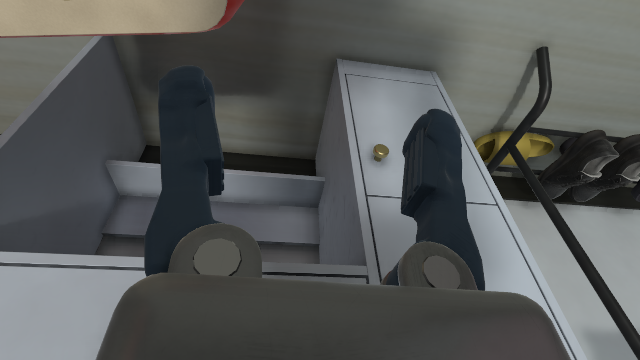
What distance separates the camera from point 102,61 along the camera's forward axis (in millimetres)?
705

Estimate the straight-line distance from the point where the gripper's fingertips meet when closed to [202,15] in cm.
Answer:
18.5

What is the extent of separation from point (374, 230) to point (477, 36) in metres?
0.598

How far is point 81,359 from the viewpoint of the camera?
12.34 inches

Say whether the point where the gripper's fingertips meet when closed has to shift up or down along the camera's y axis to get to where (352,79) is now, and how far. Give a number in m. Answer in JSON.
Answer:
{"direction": "up", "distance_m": 0.209}

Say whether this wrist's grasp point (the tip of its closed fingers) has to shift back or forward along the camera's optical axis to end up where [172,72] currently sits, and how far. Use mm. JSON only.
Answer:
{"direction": "back", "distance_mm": 23}

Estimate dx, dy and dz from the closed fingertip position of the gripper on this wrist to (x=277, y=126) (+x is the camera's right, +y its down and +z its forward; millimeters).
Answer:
(-126, -134, 834)

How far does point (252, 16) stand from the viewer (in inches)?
28.29

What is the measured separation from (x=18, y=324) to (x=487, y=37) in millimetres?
975

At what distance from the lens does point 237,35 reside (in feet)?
2.457

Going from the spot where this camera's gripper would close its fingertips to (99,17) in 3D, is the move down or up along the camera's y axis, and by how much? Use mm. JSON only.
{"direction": "up", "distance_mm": 99}

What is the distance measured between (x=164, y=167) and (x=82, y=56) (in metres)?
0.747

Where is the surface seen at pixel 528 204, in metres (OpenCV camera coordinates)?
(0.718, 0.084, 1.103)

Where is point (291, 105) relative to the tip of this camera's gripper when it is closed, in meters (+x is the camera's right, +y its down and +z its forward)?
(-0.079, -0.184, 0.780)

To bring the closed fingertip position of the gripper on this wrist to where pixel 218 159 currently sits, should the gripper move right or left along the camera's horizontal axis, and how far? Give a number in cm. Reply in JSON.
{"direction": "left", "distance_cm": 2.6}

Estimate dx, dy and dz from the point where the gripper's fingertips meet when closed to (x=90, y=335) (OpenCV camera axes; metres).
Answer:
(-0.234, 0.184, 0.207)

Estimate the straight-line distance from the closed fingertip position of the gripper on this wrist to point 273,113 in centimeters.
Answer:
82.6

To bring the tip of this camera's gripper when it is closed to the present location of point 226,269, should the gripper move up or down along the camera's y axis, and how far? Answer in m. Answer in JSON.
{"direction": "down", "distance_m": 0.043}

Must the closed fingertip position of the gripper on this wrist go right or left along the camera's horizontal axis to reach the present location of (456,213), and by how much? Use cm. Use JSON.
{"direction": "right", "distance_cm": 4.0}

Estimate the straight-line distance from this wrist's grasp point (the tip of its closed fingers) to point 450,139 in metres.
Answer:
0.049
